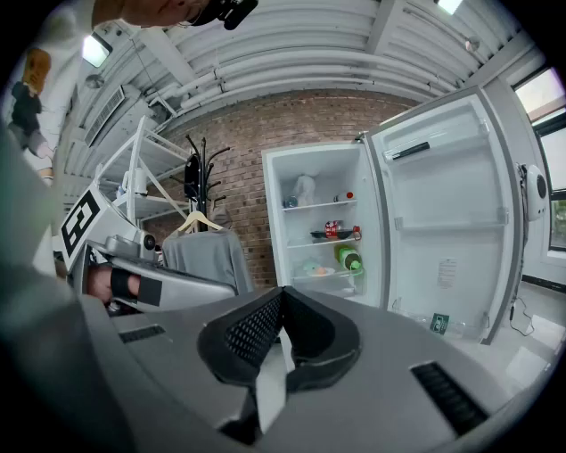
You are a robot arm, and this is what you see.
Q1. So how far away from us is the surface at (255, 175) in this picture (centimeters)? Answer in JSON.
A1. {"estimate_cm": 114.6}

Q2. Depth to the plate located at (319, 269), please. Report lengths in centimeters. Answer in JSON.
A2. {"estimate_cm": 69.0}

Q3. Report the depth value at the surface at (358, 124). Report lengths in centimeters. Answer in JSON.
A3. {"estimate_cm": 103.2}

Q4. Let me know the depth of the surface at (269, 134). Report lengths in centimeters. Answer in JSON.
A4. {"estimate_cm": 112.5}

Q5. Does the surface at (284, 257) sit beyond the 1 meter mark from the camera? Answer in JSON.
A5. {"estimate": false}

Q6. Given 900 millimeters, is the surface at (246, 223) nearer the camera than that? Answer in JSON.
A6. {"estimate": false}

